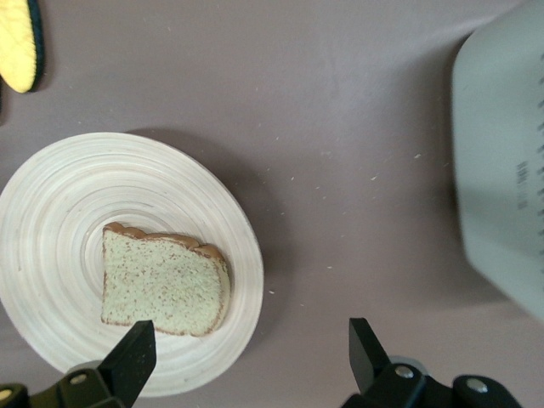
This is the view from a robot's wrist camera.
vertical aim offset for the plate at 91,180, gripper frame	6.4 cm up.
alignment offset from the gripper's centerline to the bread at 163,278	10.5 cm left and 3.9 cm down.
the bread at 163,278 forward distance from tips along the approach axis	18.3 cm.
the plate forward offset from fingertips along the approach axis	18.9 cm.
